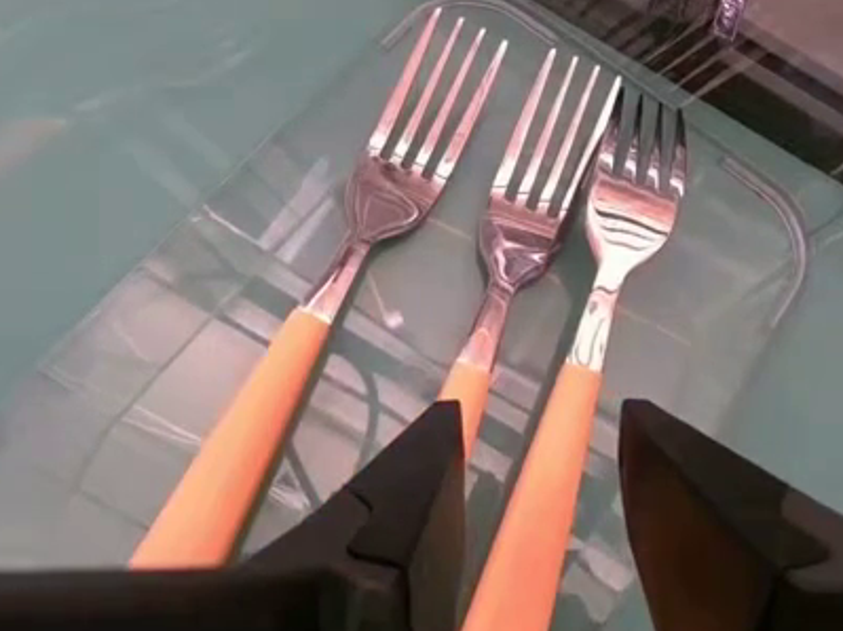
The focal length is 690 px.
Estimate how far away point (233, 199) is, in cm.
18.2
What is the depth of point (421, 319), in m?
0.171
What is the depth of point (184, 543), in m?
0.139
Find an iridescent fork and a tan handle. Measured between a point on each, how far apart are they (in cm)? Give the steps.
Iridescent fork: pixel (520, 226), depth ≈ 18.0 cm
Tan handle: pixel (197, 528), depth ≈ 14.2 cm
Difference in the image plane ≈ 9.8 cm
Depth difference = 18.0 - 14.2 = 3.8 cm
Total distance = √(difference in the image plane² + depth difference²) = √(9.8² + 3.8²) = 10.5 cm
